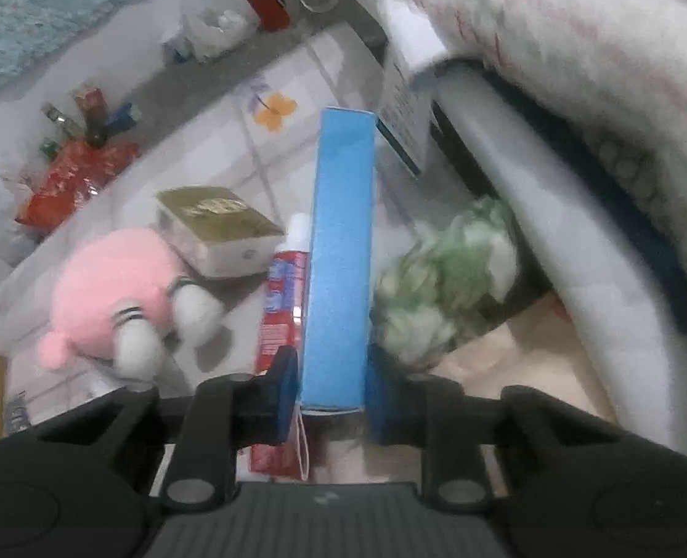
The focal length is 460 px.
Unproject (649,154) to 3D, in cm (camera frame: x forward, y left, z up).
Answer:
(10.2, -8.3, 3.2)

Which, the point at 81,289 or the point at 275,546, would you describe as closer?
the point at 275,546

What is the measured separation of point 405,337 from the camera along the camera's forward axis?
0.184 meters

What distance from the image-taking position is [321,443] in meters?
0.200

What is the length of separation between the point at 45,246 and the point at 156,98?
1150mm

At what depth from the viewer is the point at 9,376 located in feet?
1.146

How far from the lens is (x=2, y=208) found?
1.224 metres

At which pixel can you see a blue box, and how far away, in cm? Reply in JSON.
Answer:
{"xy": [342, 267], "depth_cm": 13.2}

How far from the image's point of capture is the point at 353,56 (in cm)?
29.8

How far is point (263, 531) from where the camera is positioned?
52 mm

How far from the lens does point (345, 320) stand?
12.8cm

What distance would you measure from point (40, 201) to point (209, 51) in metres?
0.678

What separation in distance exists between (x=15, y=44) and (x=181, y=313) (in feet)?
5.127

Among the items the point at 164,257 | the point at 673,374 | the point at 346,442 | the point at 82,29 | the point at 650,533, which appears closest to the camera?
the point at 650,533

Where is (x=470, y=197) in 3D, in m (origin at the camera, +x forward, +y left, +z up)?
(0.203, -0.058, 0.037)

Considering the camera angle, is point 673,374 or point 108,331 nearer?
point 673,374

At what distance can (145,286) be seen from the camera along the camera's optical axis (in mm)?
226
